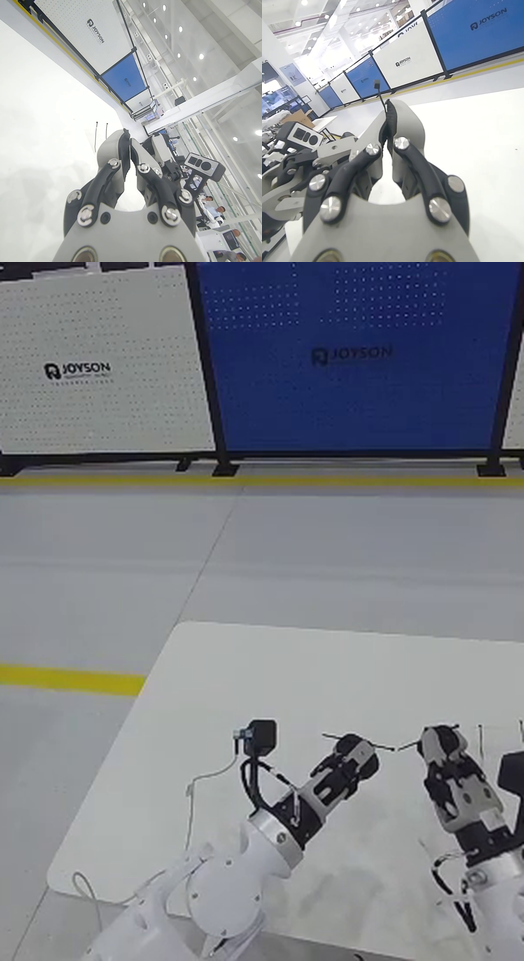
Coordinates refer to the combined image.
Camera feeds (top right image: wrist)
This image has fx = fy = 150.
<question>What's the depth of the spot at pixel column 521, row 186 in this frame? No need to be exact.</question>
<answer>22 cm.</answer>
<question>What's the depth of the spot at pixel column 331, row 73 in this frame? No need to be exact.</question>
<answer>541 cm.</answer>
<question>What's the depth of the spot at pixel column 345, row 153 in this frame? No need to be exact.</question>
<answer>17 cm.</answer>
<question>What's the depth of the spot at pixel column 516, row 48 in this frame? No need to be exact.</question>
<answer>168 cm.</answer>
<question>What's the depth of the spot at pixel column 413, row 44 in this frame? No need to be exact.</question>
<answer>228 cm.</answer>
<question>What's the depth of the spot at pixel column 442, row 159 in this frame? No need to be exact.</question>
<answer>32 cm.</answer>
